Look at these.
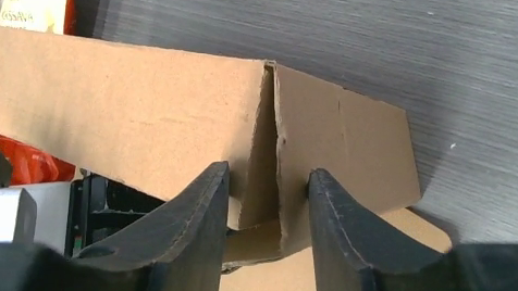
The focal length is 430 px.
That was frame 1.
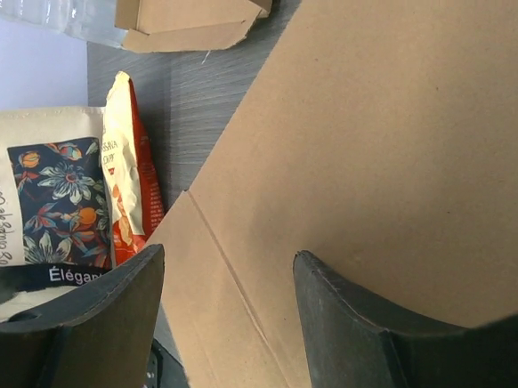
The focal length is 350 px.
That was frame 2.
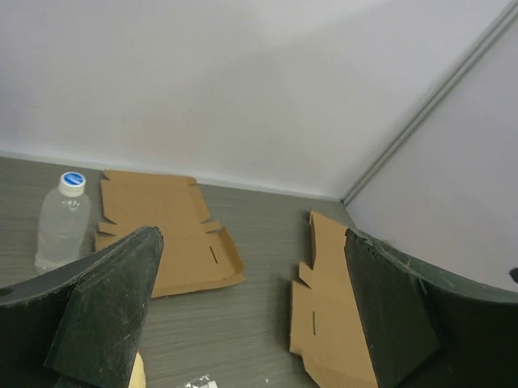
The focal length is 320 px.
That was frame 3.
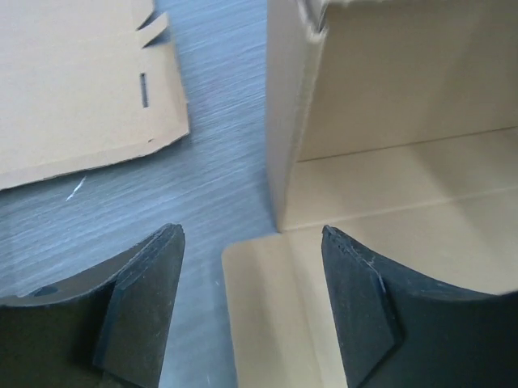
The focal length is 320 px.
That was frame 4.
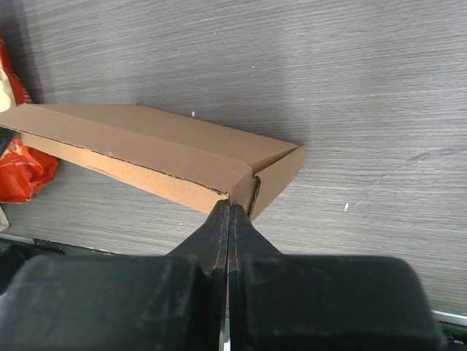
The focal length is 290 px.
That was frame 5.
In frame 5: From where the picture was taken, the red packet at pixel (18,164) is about 0.376 m away.
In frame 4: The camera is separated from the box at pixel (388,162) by 0.274 m.
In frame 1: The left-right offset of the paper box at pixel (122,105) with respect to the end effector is 0.061 m to the left.
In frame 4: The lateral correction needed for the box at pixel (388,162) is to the right.
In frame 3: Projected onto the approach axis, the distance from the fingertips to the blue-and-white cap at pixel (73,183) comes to 0.210 m.
